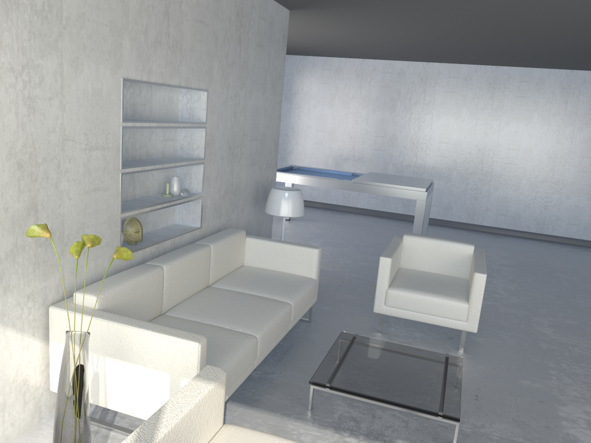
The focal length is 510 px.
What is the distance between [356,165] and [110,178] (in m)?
6.12

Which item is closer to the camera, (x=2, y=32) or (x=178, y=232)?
(x=2, y=32)

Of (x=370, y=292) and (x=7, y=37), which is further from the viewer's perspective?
(x=370, y=292)

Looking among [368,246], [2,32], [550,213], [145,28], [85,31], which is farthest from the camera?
[550,213]

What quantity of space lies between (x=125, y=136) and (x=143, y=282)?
95 cm

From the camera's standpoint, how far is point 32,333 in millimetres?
2363

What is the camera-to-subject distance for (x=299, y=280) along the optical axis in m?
3.74

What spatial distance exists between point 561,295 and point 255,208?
3.22 m

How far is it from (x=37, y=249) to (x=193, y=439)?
1170 mm

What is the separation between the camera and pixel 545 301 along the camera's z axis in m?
4.96

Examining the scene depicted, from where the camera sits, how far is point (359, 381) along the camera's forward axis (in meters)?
2.76

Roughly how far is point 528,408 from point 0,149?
3.06m

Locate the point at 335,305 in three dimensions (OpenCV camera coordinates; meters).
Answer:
(0.34, 0.72, 4.36)

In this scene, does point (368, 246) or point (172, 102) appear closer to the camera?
point (172, 102)

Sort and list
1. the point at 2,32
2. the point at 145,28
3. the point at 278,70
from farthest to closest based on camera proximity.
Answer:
1. the point at 278,70
2. the point at 145,28
3. the point at 2,32

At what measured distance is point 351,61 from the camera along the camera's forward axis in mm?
8203

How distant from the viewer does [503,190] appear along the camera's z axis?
7789 mm

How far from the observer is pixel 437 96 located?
787 cm

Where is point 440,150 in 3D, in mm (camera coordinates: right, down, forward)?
(2257, -1104, 7989)

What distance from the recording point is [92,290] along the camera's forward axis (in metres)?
2.46

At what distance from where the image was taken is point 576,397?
3172 millimetres

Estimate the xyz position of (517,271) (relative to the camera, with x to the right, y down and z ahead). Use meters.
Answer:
(2.56, 0.58, 5.91)

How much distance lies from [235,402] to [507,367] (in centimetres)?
190
